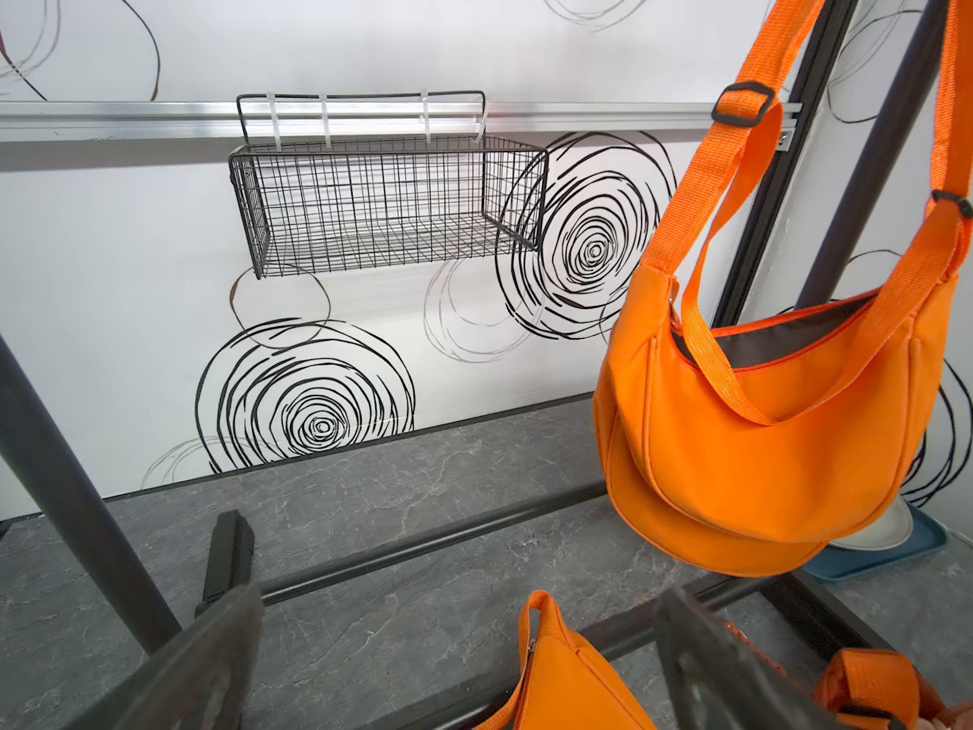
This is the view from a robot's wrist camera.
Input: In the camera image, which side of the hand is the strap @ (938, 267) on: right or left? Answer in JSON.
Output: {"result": "right"}
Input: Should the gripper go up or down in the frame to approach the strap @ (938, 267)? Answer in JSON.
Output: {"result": "up"}
